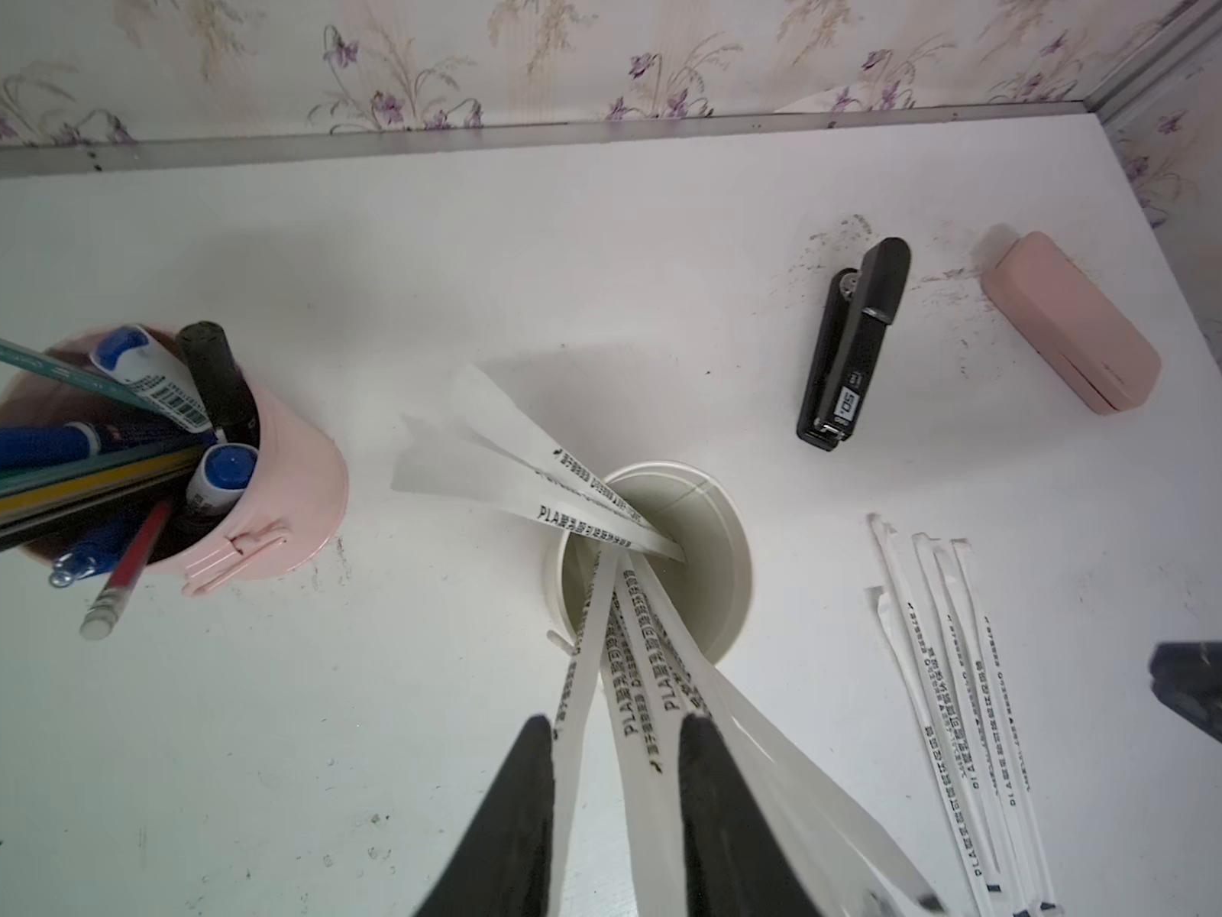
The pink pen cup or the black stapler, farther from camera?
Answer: The black stapler.
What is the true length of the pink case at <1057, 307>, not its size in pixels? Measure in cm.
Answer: Approximately 16.6 cm.
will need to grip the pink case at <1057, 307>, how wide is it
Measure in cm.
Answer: Approximately 7.2 cm.
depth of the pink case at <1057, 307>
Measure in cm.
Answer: Approximately 44.4 cm.
